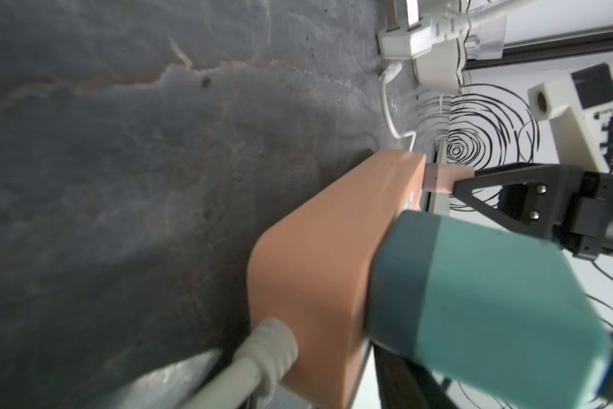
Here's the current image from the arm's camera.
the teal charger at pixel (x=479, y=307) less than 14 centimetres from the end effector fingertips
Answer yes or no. Yes.
